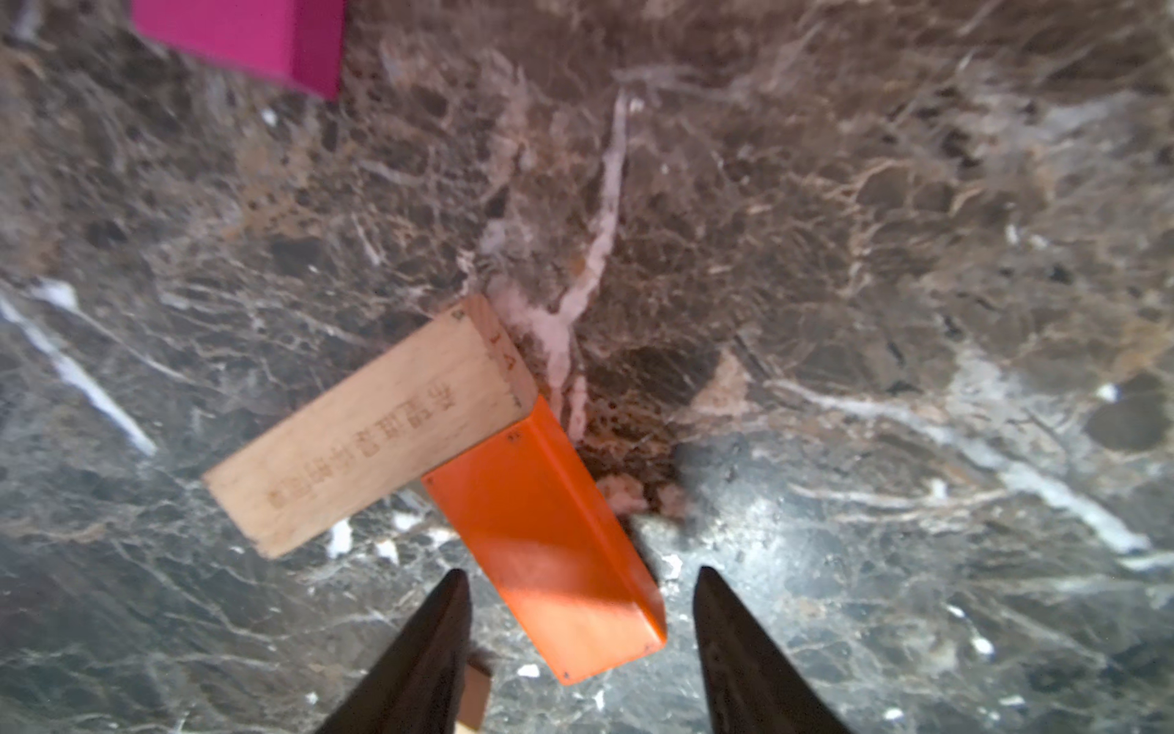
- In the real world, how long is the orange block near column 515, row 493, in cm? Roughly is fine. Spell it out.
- Six centimetres
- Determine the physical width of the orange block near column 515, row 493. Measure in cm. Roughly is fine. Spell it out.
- Three centimetres
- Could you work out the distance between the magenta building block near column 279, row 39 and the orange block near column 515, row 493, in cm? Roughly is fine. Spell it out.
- Nine centimetres
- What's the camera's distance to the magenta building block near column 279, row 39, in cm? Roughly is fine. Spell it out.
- Seven centimetres
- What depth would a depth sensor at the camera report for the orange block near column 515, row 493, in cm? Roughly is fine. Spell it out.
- Nine centimetres
